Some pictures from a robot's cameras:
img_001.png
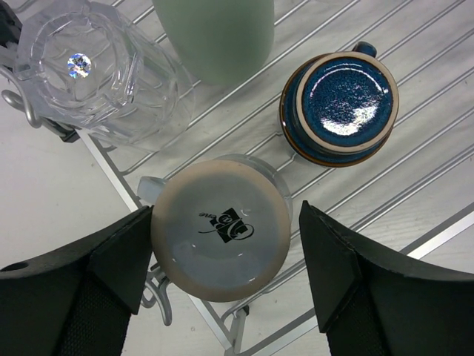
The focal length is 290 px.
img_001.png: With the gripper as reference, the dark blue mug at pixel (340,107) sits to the right.
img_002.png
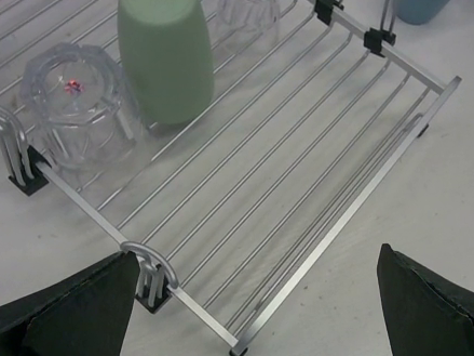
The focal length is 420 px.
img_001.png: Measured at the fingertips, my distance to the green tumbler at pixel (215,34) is 10.1 centimeters.
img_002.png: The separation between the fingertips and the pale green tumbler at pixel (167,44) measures 21.2 centimeters.
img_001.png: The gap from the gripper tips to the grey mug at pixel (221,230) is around 1.0 centimeters.
